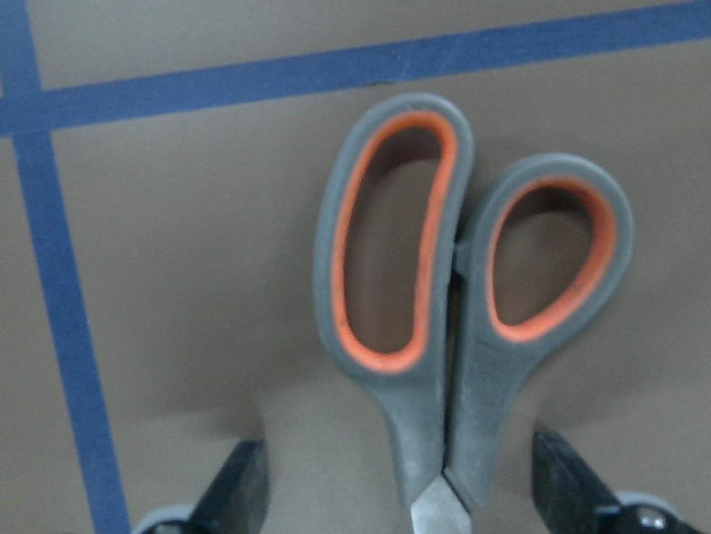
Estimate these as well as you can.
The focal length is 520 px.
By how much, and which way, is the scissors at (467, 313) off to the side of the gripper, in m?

right: 0.016 m

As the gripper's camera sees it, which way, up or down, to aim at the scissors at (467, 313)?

up

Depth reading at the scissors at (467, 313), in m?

around 0.130 m

